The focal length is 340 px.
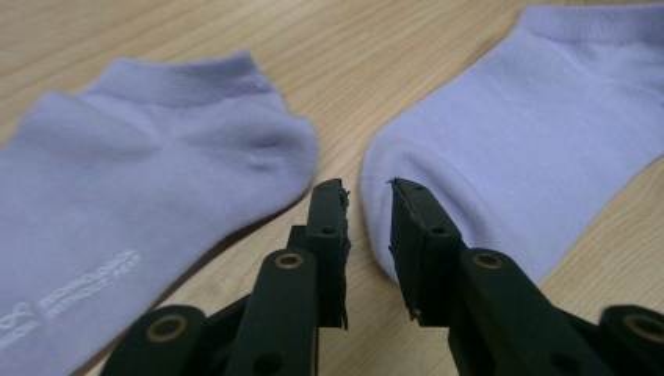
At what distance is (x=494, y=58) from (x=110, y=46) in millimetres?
172

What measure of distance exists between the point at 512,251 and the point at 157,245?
5.12 inches

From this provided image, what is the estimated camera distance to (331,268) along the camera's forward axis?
7.9cm

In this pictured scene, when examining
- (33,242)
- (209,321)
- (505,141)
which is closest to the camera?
(209,321)

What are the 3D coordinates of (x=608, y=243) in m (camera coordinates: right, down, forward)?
(0.110, 0.022, 0.135)

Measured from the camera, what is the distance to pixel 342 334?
0.381 ft

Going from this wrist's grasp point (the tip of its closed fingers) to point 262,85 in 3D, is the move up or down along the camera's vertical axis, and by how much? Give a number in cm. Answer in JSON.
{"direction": "up", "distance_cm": 5.0}

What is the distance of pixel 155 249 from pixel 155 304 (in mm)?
18

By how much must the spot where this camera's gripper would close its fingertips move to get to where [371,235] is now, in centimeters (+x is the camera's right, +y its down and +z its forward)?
(0.5, 1.0, 0.9)

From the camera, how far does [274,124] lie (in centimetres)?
12.7

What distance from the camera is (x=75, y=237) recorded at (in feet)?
0.383

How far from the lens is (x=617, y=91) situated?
159 millimetres

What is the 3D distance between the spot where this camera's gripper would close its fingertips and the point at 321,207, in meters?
0.030

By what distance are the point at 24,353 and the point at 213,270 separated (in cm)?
5.8

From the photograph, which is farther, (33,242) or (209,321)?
(33,242)

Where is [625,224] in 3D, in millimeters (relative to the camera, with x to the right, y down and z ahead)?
(120, 15, 138)

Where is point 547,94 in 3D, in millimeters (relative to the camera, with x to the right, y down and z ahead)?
(99, -43, 155)

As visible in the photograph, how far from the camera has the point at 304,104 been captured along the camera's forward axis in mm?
147

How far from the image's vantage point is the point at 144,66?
0.444ft

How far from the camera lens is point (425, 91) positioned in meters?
0.154

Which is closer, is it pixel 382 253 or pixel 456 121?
pixel 382 253

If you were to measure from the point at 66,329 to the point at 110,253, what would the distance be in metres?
0.026

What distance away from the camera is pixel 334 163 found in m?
0.138

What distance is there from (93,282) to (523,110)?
183 millimetres

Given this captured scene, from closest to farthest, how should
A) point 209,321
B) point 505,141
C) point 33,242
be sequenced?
1. point 209,321
2. point 33,242
3. point 505,141

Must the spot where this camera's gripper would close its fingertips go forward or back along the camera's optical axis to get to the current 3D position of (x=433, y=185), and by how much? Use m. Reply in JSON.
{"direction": "forward", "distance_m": 0.019}
